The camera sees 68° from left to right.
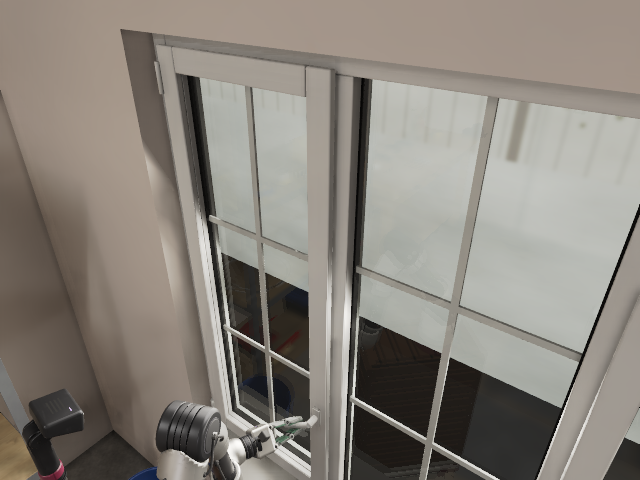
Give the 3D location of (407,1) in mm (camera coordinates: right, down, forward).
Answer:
(129, -350, 691)

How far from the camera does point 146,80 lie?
1.224 meters

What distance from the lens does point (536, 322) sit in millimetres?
2739

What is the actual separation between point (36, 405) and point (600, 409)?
1.129m

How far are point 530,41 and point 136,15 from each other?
2.841 feet

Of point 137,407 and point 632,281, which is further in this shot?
point 137,407

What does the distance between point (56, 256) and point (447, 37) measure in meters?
1.931

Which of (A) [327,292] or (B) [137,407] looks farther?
(B) [137,407]

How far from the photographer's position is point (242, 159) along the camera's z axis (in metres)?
3.711

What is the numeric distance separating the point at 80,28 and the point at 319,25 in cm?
78.1

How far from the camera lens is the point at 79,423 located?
1.025 metres

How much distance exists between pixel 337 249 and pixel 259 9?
53.0 centimetres

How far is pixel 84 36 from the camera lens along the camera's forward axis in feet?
4.036

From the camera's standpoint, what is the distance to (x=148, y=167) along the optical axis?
4.297 feet

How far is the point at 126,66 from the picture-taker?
1.173m

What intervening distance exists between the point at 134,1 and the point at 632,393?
126.0 cm

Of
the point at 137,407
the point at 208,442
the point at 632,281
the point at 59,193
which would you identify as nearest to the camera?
the point at 632,281

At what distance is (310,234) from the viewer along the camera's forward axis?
1110mm

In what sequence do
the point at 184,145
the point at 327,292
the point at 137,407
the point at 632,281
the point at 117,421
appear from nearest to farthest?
the point at 632,281 → the point at 327,292 → the point at 184,145 → the point at 137,407 → the point at 117,421

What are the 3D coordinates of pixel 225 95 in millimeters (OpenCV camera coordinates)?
(-710, -1085, 3534)

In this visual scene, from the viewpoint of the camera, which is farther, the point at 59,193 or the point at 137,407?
the point at 137,407

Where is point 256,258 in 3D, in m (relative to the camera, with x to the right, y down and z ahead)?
(-0.557, 0.162, 4.129)

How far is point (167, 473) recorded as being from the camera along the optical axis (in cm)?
93.0
